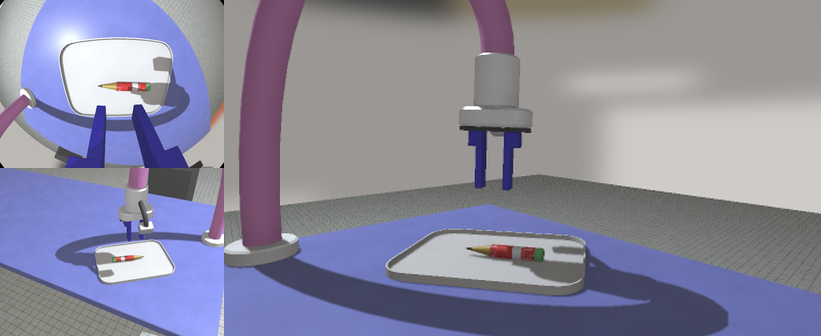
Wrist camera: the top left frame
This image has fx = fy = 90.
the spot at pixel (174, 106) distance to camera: 222 mm
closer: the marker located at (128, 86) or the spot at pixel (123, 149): the marker located at (128, 86)
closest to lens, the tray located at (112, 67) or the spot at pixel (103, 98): the tray located at (112, 67)
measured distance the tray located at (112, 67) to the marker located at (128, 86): 51 mm
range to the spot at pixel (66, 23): 136 mm
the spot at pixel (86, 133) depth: 275 mm
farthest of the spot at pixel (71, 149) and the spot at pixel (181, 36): the spot at pixel (71, 149)
